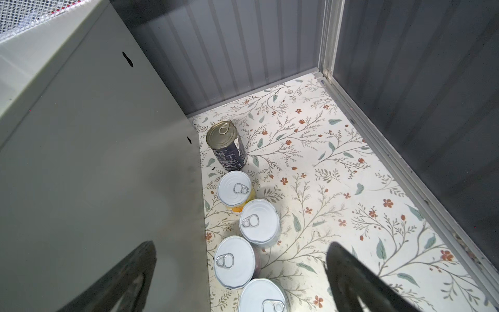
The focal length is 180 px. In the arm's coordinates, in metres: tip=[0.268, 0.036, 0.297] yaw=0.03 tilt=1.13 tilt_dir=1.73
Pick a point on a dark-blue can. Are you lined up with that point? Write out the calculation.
Dark-blue can: pixel (228, 151)
Going straight down, the gripper lands at: (280, 280)
Offset right in the image ≈ -0.075 m
Offset up in the image ≈ 0.220 m
Image right, in the arm's axes = (cos(yaw), sin(yaw)) = (cos(0.03), sin(0.03)) = (1.000, 0.030)
Image up, in the arm's axes = (-sin(yaw), cos(yaw)) = (-0.030, 1.000)
Move = offset right × image right + offset up × image up = -0.075 × (1.000, 0.030) + 0.220 × (-0.030, 1.000) = (-0.082, 0.218) m
Goal = tip + move = (0.268, 0.036) + (-0.082, 0.218) = (0.186, 0.254) m
Length of the move = √((-0.082)² + 0.218²) = 0.233 m
Lined up (within 0.02 m)? 0.233 ≥ 0.02, so no
